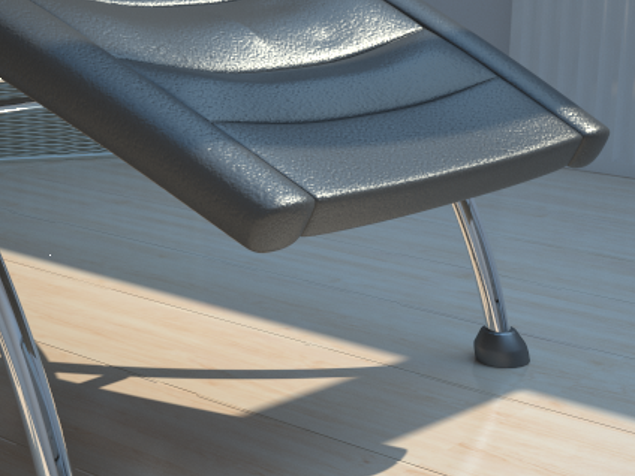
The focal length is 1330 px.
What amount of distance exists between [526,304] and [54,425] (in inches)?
40.3

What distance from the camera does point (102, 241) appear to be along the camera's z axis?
94.6 inches

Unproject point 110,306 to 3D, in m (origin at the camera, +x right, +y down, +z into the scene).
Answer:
(-0.32, 0.10, 2.01)

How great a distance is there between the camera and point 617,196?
2878 mm

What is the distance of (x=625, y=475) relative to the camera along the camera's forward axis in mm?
1434

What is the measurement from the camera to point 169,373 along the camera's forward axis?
1720 millimetres

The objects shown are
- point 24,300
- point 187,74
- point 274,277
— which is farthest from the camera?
point 274,277

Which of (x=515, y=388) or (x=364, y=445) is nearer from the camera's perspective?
(x=364, y=445)

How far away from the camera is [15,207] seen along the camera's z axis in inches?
105

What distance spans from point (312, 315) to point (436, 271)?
1.11 feet

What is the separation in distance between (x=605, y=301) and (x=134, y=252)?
2.68 feet

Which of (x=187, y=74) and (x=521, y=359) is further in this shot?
(x=521, y=359)

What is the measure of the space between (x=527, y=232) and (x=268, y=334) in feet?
2.66

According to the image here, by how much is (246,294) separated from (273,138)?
879 millimetres

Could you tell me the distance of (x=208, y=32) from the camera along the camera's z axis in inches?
57.0

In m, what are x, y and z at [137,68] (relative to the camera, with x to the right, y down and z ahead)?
(-0.17, -0.16, 1.25)

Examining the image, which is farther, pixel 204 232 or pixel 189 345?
pixel 204 232

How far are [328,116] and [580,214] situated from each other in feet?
4.73

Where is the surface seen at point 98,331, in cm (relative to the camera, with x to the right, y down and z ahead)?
(-31, 13, 189)

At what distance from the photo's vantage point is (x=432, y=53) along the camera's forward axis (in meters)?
1.57

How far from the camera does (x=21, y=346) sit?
1.21 meters

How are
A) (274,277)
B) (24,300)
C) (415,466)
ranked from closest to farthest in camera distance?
(415,466), (24,300), (274,277)

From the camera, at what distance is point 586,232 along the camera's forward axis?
8.35 feet
